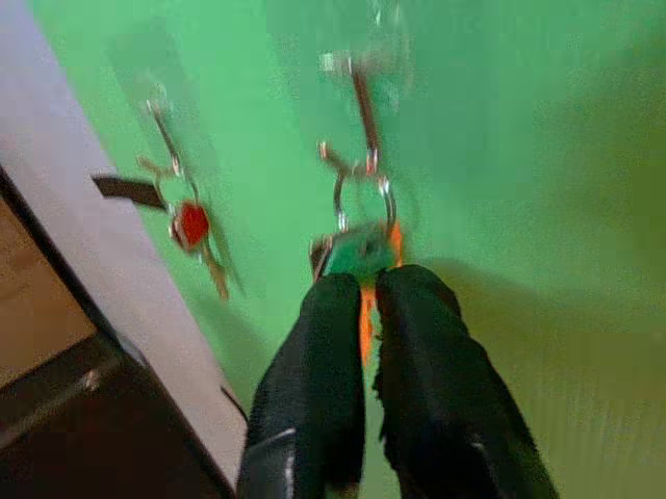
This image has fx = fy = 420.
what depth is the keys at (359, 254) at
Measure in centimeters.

10.8

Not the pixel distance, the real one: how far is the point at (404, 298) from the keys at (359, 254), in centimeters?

2.4

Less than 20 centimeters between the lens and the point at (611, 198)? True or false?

true

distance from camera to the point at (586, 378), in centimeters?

8.8

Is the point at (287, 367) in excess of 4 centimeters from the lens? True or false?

true

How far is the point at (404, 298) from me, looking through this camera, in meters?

0.087

